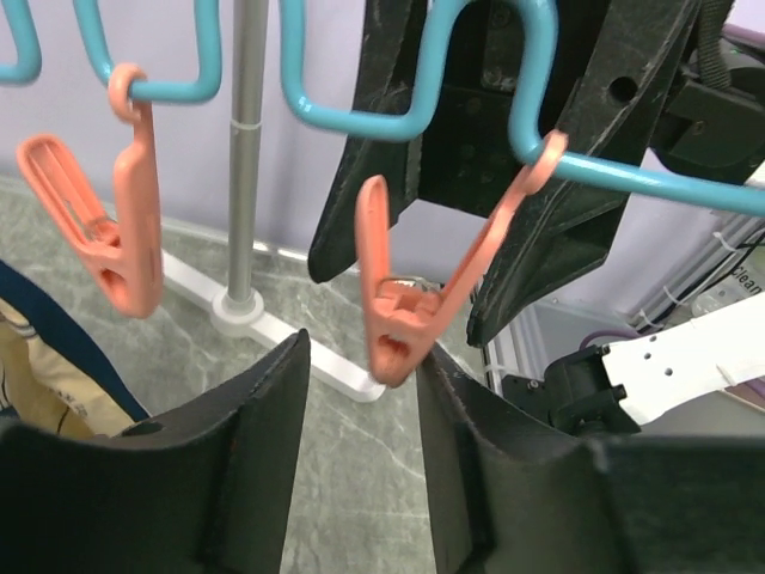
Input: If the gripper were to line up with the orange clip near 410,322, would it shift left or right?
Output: right
